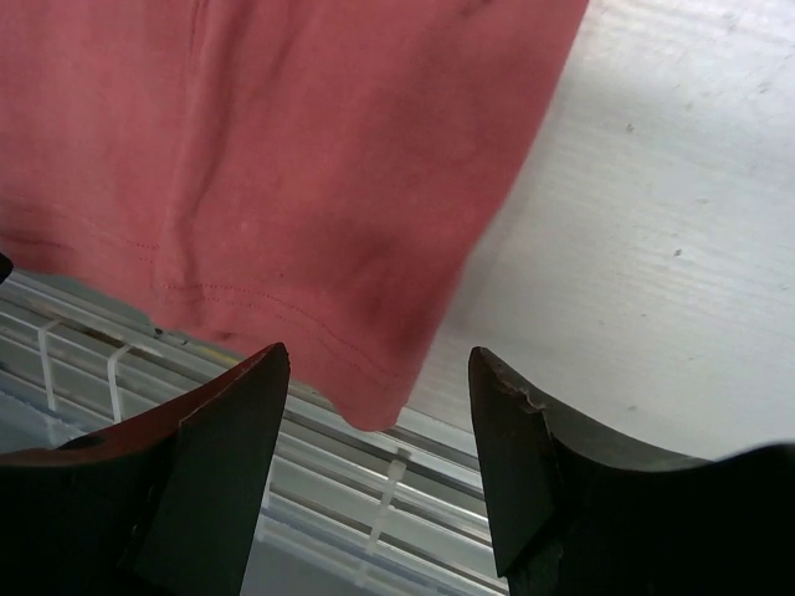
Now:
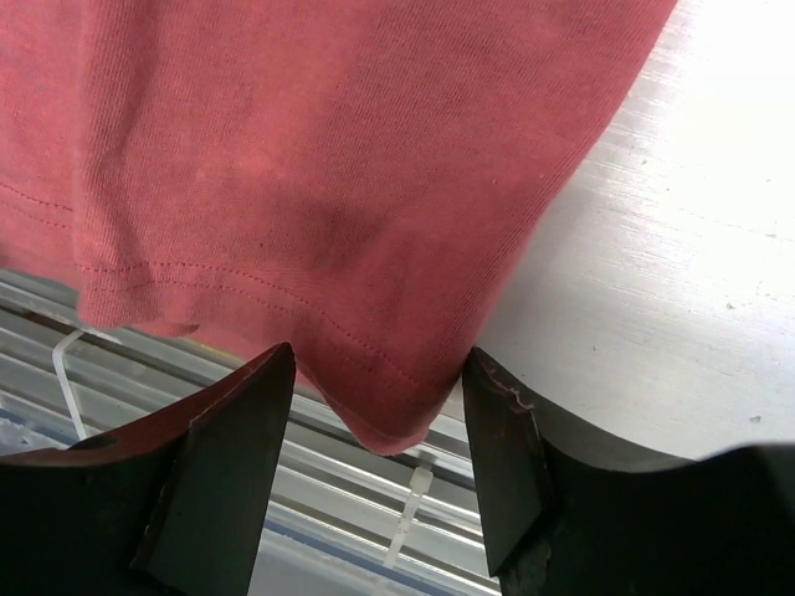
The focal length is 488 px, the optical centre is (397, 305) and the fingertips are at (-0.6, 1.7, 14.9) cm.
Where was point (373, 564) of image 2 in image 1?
[355, 550]
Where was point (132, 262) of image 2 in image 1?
[193, 283]
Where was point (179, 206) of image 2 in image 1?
[227, 246]
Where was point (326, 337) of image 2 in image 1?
[321, 343]
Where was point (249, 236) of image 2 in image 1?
[273, 269]
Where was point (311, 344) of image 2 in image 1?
[310, 349]
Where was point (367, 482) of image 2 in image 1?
[349, 470]
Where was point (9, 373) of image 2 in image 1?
[67, 379]
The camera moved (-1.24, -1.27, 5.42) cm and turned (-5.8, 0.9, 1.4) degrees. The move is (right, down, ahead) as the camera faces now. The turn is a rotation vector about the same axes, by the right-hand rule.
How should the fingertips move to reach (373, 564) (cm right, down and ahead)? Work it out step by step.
Match in image 1: (355, 550)
Lens distortion: small
Without the rotation = (355, 550) rotated by (5.8, -0.9, -1.4) degrees = (354, 492)
Parallax in y = 492 - 564 = -72 px
Pixels from centre = 492 - 305 = 187 px
Depth = (focal length · move down - pixels from centre · move ahead) / parallax = (488 · (-1.27) - 187 · 5.42) / (-72) = (-619.76 - 1013.54) / (-72) = -1633.3 / (-72) = 22.7 cm
Right of the camera = (x - centre x) · depth / focal length = (373 - 397) · 22.7 / 488 = -1.1 cm
Down from the camera = (y - centre y) · depth / focal length = (564 - 305) · 22.7 / 488 = 12.0 cm
From the fingertips = (right, down, depth) - fingertips = (-1.1, 12.0, 22.7) - (-0.6, 1.7, 14.9) = (-0.5, 10.3, 7.8) cm
Between the fingers? no
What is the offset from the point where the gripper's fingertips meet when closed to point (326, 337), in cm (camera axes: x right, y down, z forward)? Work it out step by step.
Match in image 1: (321, 343)
Lens distortion: small
Without the rotation = (321, 343) rotated by (5.8, -0.9, -1.4) degrees = (314, 295)
Parallax in y = 295 - 337 = -42 px
Pixels from centre = 295 - 305 = -10 px
Depth = (focal length · move down - pixels from centre · move ahead) / parallax = (488 · (-1.27) - (-10) · 5.42) / (-42) = (-619.76 - (-54.2)) / (-42) = -565.56 / (-42) = 13.5 cm
Right of the camera = (x - centre x) · depth / focal length = (326 - 397) · 13.5 / 488 = -2.0 cm
Down from the camera = (y - centre y) · depth / focal length = (337 - 305) · 13.5 / 488 = 0.9 cm
From the fingertips = (right, down, depth) - fingertips = (-2.0, 0.9, 13.5) - (-0.6, 1.7, 14.9) = (-1.4, -0.8, -1.4) cm
Between the fingers? maybe
